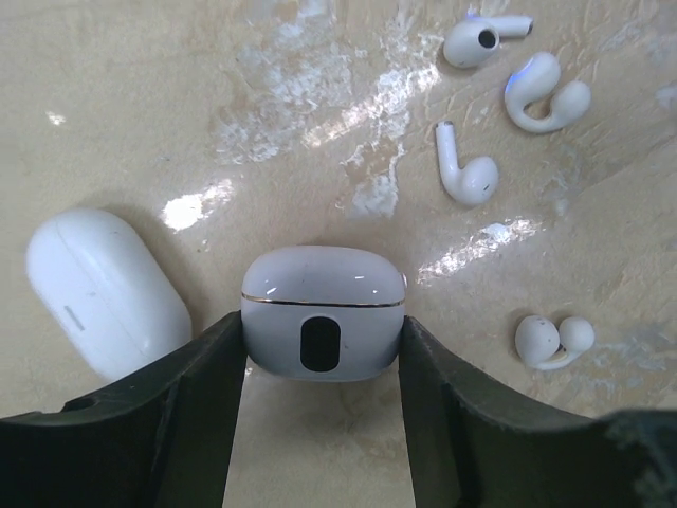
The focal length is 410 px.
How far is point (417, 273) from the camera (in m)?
0.157
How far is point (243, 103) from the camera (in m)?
0.149
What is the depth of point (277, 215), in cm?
15.5
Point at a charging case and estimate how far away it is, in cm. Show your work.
Pixel: (323, 311)
Edges: (241, 313), (404, 313)
Apparent size = 404 - 241 = 163 px
Real size: about 5.1 cm
Distance = focal length * real size / apparent size = 410 * 5.1 / 163 = 12.8 cm
